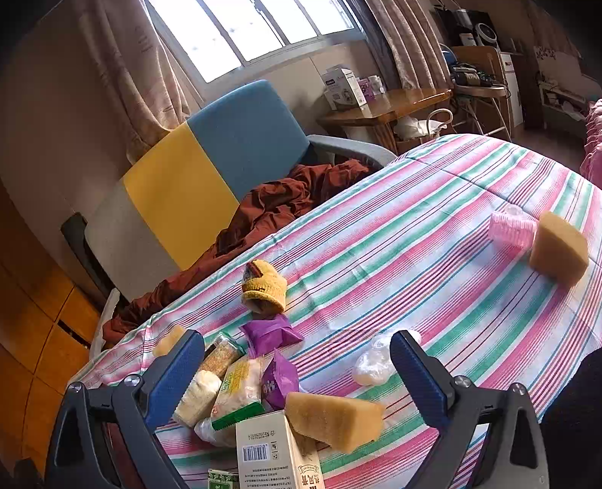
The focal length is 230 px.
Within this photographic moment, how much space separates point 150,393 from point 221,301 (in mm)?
331

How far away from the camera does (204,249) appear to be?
93.3 cm

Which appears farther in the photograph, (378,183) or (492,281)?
(378,183)

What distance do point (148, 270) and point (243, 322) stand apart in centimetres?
84.2

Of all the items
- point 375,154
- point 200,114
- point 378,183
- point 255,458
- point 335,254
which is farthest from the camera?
point 200,114

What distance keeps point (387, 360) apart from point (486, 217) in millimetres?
251

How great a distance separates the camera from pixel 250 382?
18.7cm

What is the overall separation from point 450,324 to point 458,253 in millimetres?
95

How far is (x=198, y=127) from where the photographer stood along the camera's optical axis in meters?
0.79

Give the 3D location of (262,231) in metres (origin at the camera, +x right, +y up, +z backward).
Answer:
(-0.086, 0.030, -0.526)

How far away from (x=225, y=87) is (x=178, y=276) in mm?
1062

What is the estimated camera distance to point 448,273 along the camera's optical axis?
22.6cm

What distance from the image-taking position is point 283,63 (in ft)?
3.27

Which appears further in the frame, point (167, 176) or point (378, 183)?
point (167, 176)

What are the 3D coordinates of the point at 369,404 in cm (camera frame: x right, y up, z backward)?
(4.6, -10.4, -12.3)

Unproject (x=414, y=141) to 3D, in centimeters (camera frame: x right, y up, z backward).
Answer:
(47.1, 43.6, -82.5)

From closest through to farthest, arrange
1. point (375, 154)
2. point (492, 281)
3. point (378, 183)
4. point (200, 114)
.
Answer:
point (492, 281), point (378, 183), point (375, 154), point (200, 114)

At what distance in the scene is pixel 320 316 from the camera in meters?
0.27

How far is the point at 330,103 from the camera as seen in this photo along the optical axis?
43.82 inches

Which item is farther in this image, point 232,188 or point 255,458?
point 232,188

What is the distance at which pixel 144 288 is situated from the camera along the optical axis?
3.008 ft

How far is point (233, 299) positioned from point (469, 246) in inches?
14.04

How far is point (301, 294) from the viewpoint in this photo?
309 millimetres
